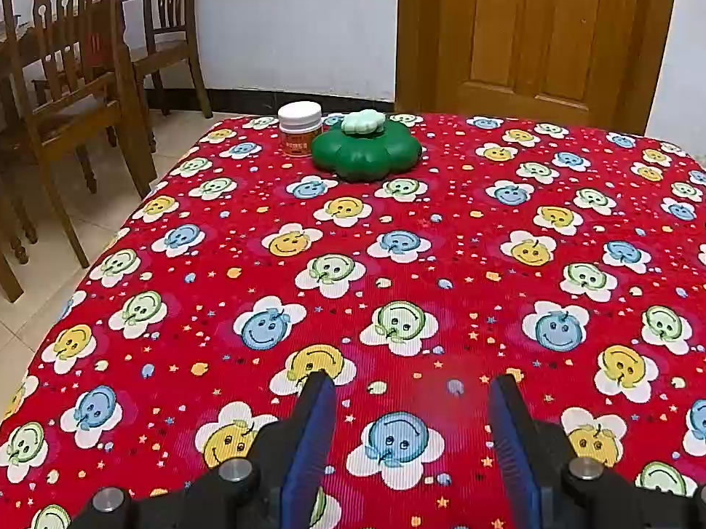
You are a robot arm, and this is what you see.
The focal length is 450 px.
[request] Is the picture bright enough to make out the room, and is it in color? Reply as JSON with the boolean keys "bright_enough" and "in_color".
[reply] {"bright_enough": true, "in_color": true}
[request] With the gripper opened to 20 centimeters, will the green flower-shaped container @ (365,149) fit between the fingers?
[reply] yes
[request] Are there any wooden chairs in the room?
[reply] Yes, on the left.
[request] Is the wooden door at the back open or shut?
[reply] The wooden door looks shut.
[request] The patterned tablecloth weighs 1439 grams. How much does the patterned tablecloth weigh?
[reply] 1439 grams
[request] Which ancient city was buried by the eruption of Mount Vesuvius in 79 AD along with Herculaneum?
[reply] Pompeii
